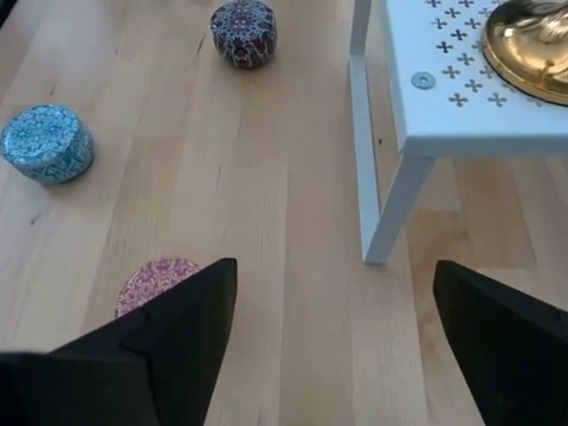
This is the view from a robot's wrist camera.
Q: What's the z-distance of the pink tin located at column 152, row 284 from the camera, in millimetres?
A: 244
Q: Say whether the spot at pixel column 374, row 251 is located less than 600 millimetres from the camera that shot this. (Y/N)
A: Y
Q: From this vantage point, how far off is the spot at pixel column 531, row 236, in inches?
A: 11.1
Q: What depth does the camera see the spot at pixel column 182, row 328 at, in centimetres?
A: 7.2
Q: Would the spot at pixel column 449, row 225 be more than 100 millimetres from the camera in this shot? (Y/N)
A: Y
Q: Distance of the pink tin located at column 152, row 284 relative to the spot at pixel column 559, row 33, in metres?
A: 0.244
